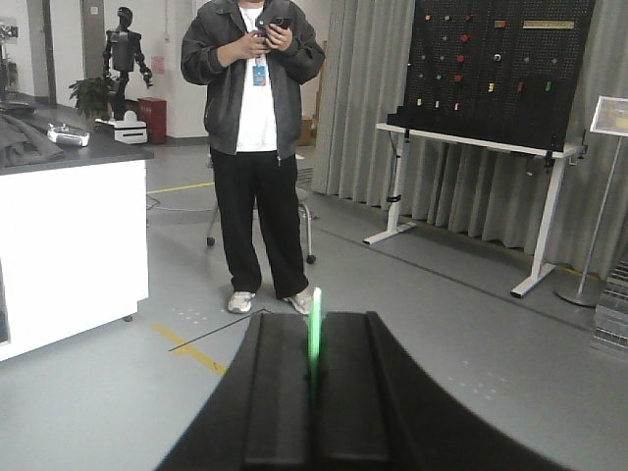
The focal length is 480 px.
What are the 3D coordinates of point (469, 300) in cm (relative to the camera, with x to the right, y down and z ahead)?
(83.2, 42.6, 259.5)

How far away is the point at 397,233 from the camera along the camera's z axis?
3556 millimetres

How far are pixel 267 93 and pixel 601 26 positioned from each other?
6.879ft

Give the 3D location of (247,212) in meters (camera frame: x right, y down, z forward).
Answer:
(-0.298, -0.038, 2.199)

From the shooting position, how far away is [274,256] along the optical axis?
7.470 feet

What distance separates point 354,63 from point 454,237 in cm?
162.1

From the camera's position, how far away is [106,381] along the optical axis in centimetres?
173.9

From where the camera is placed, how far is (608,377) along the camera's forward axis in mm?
2016

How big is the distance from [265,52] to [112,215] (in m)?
0.875

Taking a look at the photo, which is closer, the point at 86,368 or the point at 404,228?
the point at 86,368

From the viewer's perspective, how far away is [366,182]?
4109mm

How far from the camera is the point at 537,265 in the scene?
2872 mm

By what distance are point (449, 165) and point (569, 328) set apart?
1.495 m

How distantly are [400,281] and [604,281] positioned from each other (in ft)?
4.285

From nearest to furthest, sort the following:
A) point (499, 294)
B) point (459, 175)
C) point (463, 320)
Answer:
point (463, 320) → point (499, 294) → point (459, 175)

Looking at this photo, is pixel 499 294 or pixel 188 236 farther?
pixel 188 236

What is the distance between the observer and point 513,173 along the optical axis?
324.6 centimetres

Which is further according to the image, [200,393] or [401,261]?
[401,261]

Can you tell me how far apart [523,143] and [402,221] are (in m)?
1.331

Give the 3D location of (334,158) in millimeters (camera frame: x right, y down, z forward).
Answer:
(183, -550, 4258)

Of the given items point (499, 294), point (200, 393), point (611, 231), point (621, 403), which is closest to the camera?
point (200, 393)

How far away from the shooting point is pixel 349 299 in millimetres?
2482

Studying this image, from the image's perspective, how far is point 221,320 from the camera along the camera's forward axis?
2193mm
